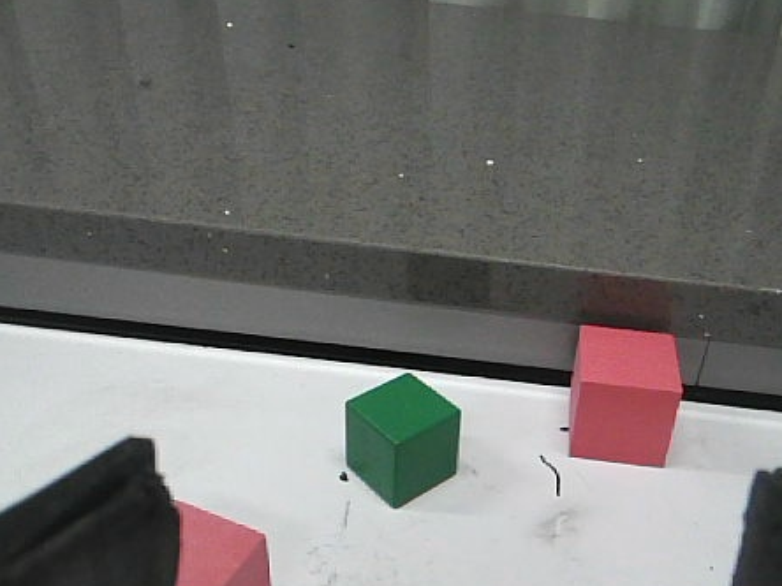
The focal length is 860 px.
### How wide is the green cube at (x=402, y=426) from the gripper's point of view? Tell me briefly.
The real-world width of the green cube at (x=402, y=426) is close to 7.2 cm.

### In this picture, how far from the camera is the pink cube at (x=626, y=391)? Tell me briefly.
Seen from the camera, the pink cube at (x=626, y=391) lies at a depth of 50.5 cm.

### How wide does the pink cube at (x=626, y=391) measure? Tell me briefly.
In reality, the pink cube at (x=626, y=391) is 6.4 cm wide.

